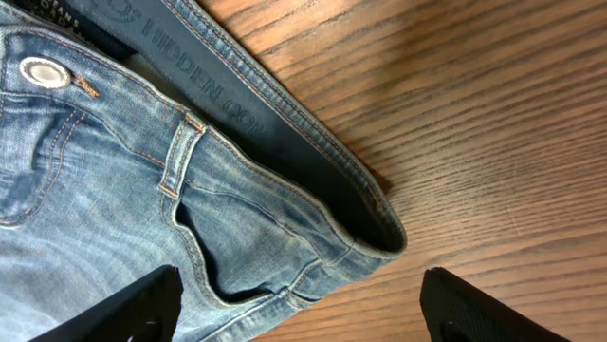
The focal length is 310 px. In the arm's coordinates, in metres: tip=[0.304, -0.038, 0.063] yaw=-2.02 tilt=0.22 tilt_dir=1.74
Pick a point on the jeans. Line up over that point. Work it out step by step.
Jeans: pixel (174, 167)
Going straight down, the gripper lands at: (326, 169)
Gap right in the picture: about -0.080 m
Gap up in the picture: about -0.005 m
Picture right, in the arm's axes = (cos(yaw), sin(yaw)) = (cos(-2.02), sin(-2.02)) = (-0.434, -0.901)
Picture up, in the arm's axes = (-sin(yaw), cos(yaw)) = (0.901, -0.434)
Move = gap right * picture right + gap up * picture up = -0.080 * (-0.434, -0.901) + (-0.005) * (0.901, -0.434) = (0.030, 0.074) m
Goal = tip + move = (0.304, -0.038) + (0.030, 0.074) = (0.334, 0.036) m
Distance to move = sqrt(0.030^2 + 0.074^2) = 0.080 m
Lined up before the move (within 0.02 m)? 0.080 >= 0.02, so no
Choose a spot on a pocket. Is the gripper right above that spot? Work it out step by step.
Pocket: pixel (39, 120)
Going straight down, the gripper lands at: (326, 169)
Gap right in the picture: about -0.156 m
Gap up in the picture: about 0.015 m
Picture right, in the arm's axes = (cos(yaw), sin(yaw)) = (cos(-2.02), sin(-2.02)) = (-0.434, -0.901)
Picture up, in the arm's axes = (-sin(yaw), cos(yaw)) = (0.901, -0.434)
Move = gap right * picture right + gap up * picture up = -0.156 * (-0.434, -0.901) + 0.015 * (0.901, -0.434) = (0.081, 0.134) m
Goal = tip + move = (0.304, -0.038) + (0.081, 0.134) = (0.385, 0.096) m
Distance to move = sqrt(0.081^2 + 0.134^2) = 0.157 m
Lined up (within 0.02 m)? 0.157 >= 0.02, so no
